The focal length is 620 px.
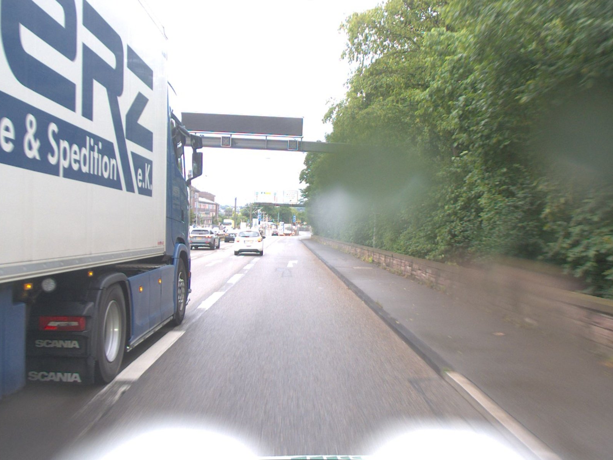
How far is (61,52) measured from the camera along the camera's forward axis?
462cm

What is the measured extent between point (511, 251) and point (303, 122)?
20226 mm

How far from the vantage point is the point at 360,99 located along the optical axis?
18491 mm

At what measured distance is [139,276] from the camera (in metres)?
7.22

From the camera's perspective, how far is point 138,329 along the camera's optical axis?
708 centimetres

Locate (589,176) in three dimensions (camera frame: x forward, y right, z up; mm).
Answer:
(9982, 4569, 832)

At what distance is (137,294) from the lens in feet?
23.1

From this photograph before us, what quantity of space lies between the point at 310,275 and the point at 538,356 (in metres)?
14.1

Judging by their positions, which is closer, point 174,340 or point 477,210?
point 174,340

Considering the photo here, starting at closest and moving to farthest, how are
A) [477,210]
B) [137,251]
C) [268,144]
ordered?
1. [137,251]
2. [477,210]
3. [268,144]

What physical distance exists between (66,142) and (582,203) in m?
8.43

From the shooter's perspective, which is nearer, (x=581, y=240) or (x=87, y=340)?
(x=87, y=340)

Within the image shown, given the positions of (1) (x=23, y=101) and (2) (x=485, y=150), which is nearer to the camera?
(1) (x=23, y=101)

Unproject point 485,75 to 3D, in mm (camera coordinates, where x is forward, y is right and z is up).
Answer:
(10376, 3002, 2475)

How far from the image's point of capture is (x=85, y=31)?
515 cm

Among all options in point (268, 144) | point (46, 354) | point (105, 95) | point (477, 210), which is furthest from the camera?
point (268, 144)

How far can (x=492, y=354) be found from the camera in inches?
297

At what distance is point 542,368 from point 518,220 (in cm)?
547

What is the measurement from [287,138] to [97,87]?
85.1 ft

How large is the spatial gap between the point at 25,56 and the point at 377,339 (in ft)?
20.5

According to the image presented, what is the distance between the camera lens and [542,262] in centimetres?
1141

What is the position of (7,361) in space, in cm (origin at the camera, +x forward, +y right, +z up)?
(487, -235, -99)

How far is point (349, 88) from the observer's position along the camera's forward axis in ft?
67.7
